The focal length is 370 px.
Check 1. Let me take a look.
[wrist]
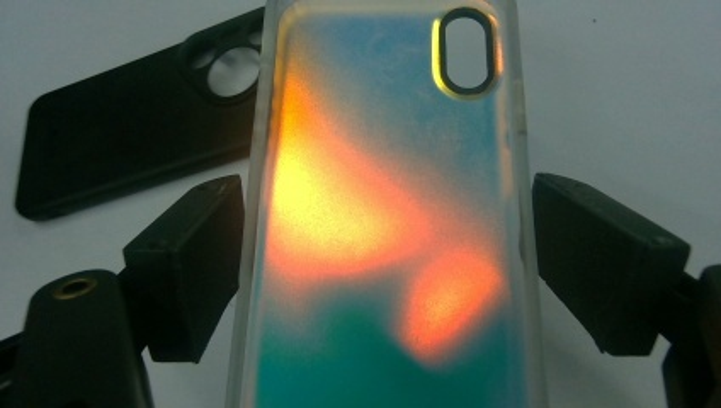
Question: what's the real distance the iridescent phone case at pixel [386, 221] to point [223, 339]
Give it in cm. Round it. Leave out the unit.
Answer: 10

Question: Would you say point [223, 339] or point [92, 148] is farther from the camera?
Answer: point [92, 148]

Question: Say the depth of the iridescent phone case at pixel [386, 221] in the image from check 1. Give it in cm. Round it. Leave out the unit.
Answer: 8

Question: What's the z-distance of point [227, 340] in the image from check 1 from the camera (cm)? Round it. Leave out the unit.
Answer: 15

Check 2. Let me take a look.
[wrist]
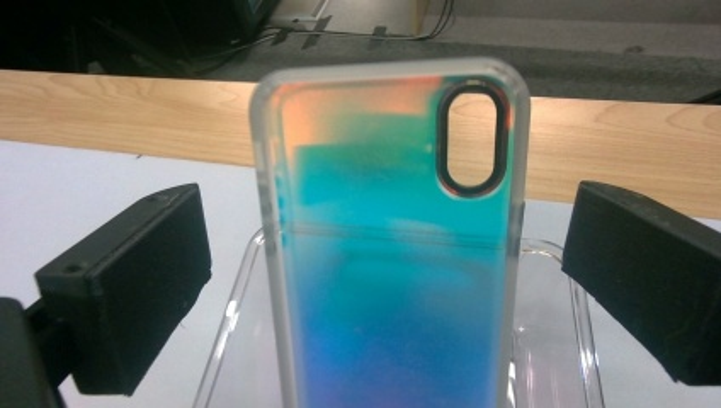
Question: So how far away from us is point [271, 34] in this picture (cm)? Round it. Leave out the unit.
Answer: 158

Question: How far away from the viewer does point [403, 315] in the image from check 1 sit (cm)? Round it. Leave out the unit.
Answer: 8

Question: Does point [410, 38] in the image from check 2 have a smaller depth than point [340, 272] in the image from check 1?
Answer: No

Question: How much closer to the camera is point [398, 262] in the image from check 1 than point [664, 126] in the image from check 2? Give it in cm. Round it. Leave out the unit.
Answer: 16

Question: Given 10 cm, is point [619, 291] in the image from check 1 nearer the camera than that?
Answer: Yes

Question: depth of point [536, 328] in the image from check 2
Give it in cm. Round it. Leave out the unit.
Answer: 16

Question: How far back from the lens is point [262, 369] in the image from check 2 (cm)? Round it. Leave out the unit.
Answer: 17

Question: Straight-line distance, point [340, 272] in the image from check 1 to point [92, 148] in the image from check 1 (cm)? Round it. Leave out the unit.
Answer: 18

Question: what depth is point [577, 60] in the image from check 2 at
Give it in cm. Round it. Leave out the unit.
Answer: 126

